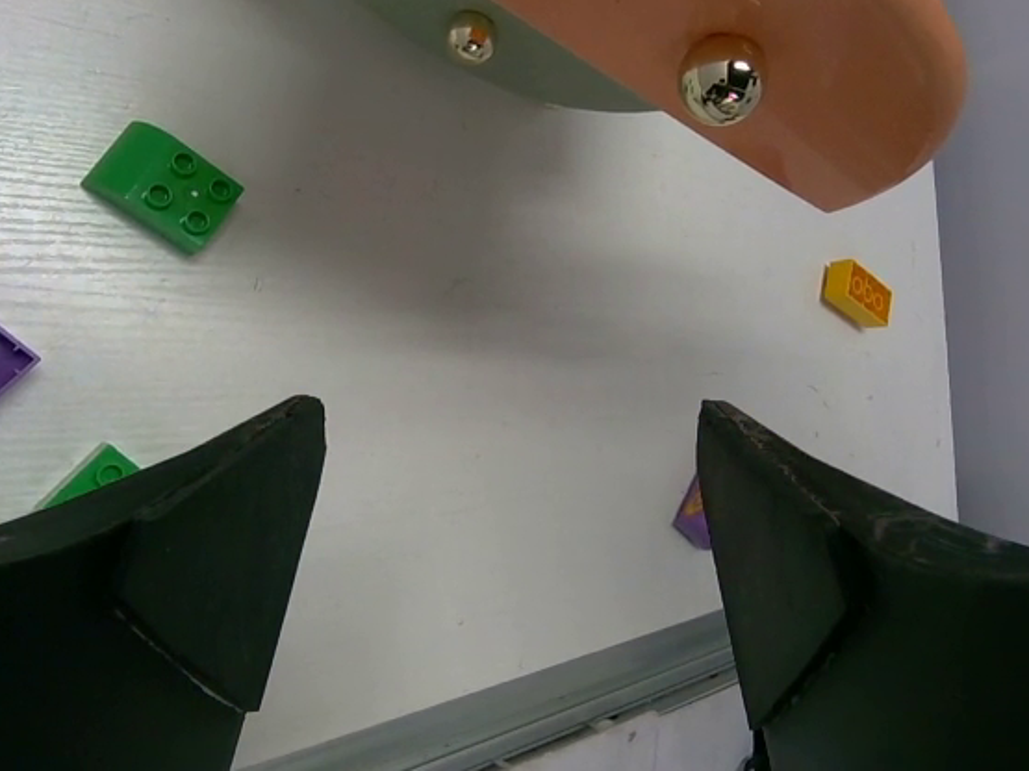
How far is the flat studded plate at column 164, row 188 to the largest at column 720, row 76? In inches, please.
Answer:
8.3 in
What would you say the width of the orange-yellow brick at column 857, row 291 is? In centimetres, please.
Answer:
4.3 cm
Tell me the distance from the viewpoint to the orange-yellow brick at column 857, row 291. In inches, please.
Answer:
22.3 in
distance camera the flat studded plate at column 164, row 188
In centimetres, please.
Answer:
27.7 cm
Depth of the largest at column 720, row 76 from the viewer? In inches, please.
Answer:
7.2 in
